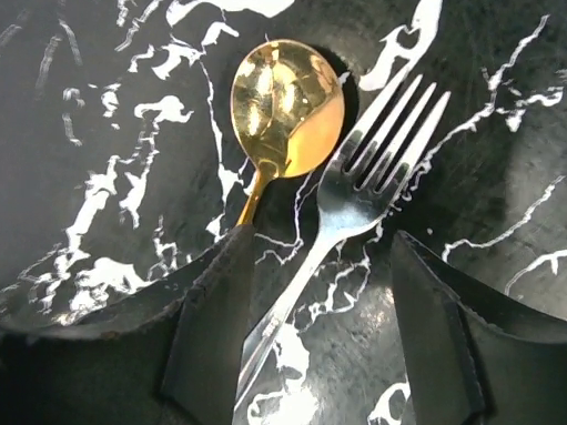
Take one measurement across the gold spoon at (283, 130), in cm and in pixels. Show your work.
Real span ≈ 3.4 cm
Endpoints: (235, 133), (341, 127)
Span in the image = sqrt((341 - 235)^2 + (133 - 127)^2) = 106 px
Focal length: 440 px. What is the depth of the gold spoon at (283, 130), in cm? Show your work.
Depth = focal length * real span / span in the image = 440 * 3.4 / 106 = 14.1 cm
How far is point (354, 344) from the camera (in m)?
0.17
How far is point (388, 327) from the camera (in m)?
0.16
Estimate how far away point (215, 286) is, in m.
0.10
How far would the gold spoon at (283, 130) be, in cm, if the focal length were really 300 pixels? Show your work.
Depth = focal length * real span / span in the image = 300 * 3.4 / 106 = 9.6 cm
